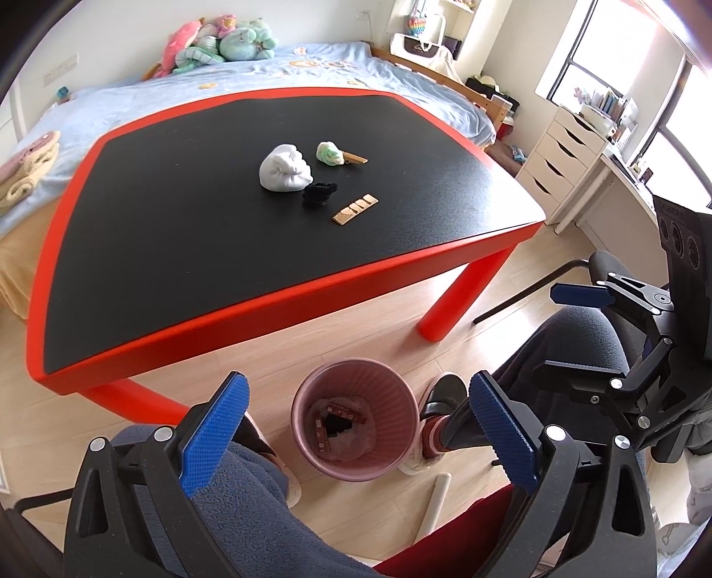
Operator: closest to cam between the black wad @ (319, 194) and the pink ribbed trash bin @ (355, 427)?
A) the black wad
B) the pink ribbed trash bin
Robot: A
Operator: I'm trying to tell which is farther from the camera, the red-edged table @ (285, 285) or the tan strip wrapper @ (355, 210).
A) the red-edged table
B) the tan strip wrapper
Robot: B
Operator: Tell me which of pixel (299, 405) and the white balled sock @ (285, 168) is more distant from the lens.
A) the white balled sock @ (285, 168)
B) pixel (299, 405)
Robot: B
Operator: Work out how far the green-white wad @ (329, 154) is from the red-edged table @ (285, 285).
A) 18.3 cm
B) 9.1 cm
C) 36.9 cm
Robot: A
